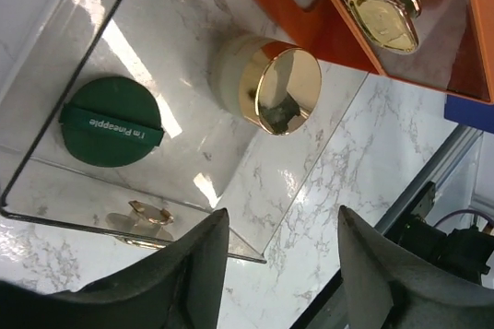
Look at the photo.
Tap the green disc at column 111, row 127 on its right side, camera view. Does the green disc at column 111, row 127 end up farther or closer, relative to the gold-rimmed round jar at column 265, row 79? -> Farther
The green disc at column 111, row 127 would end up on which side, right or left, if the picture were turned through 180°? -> Right
